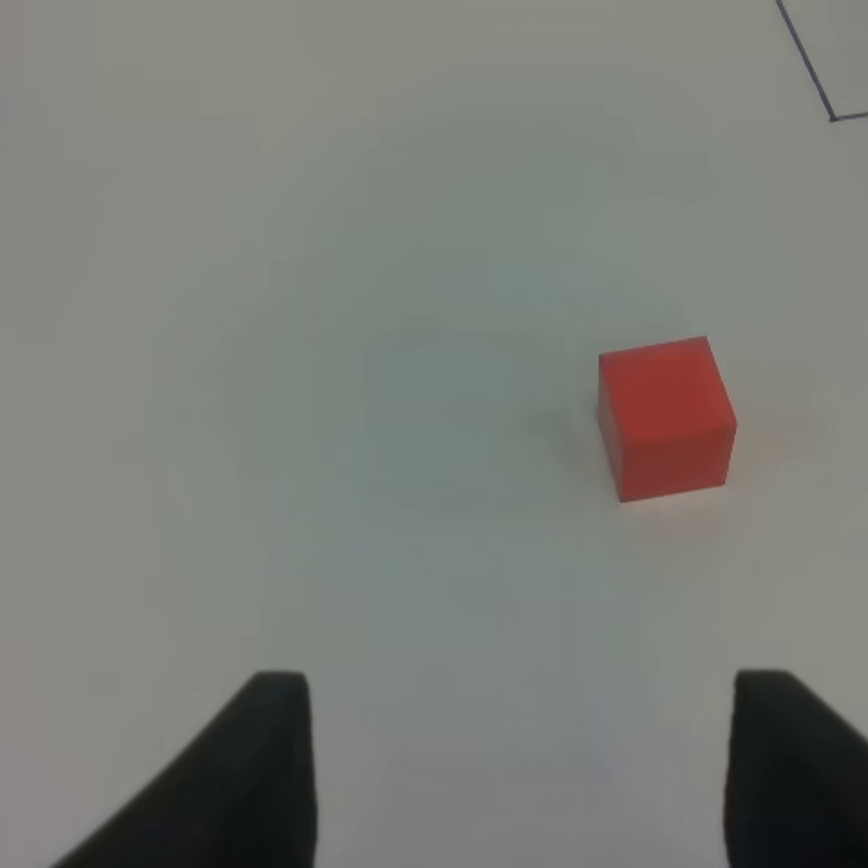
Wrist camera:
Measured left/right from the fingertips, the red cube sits 5.4 cm right.
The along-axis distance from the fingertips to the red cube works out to 23.5 cm.
